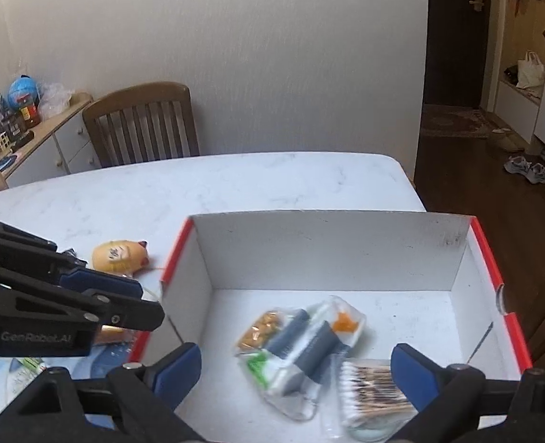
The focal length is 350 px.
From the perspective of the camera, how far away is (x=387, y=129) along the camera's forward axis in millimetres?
1267

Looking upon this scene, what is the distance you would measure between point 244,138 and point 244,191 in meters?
0.816

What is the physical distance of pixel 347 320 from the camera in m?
0.289

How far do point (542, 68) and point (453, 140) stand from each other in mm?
913

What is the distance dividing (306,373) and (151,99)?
1.130 metres

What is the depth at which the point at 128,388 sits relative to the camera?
0.074 m

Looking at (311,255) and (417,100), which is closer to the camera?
(311,255)

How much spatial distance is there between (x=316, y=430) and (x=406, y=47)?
3.974 feet

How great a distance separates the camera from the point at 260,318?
0.331 meters

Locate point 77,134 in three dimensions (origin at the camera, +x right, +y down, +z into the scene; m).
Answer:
(-0.703, -0.331, 1.113)

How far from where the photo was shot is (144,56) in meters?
1.109

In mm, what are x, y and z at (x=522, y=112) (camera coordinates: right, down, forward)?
(1740, -844, 1978)

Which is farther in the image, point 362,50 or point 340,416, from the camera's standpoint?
point 362,50

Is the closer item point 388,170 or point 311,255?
point 311,255

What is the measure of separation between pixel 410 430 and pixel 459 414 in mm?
14

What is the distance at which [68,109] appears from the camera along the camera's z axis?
3.670ft

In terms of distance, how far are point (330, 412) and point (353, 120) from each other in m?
1.159

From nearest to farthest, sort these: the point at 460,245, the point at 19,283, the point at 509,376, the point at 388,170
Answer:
the point at 19,283 < the point at 509,376 < the point at 460,245 < the point at 388,170

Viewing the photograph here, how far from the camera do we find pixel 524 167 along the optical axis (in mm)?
1757

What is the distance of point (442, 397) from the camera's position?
6.8 centimetres

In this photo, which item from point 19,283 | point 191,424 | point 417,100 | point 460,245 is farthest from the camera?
point 417,100

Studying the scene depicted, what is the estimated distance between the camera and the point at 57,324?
4.56 inches

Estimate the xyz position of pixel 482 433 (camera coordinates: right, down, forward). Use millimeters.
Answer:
(40, 39, 49)
